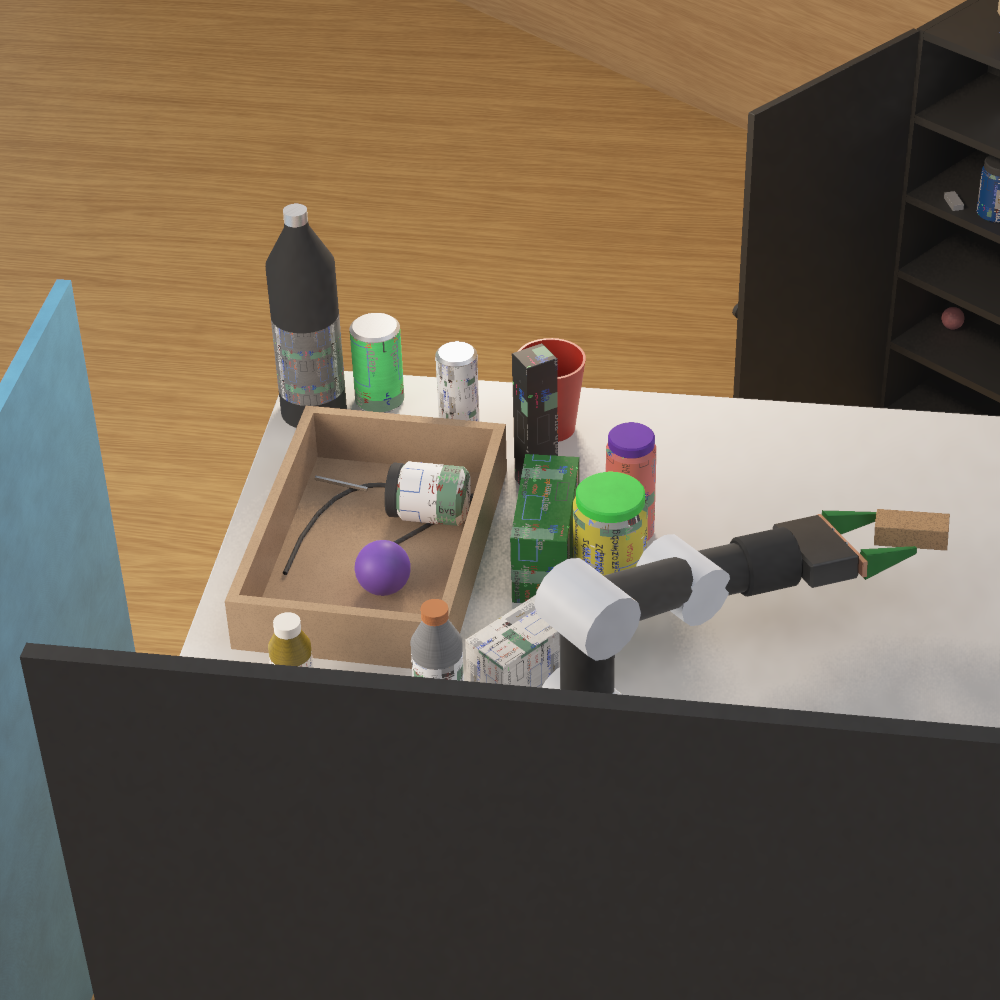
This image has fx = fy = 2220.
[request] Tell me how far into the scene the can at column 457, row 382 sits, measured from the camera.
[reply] roughly 2.82 m
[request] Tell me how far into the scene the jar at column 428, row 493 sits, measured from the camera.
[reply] roughly 2.70 m
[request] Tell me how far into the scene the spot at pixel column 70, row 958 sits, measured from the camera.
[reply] roughly 3.23 m
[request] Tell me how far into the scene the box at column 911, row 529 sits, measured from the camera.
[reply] roughly 2.57 m
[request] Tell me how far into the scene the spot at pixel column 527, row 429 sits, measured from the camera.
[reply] roughly 2.74 m
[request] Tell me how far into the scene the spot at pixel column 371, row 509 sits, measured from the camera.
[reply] roughly 2.78 m
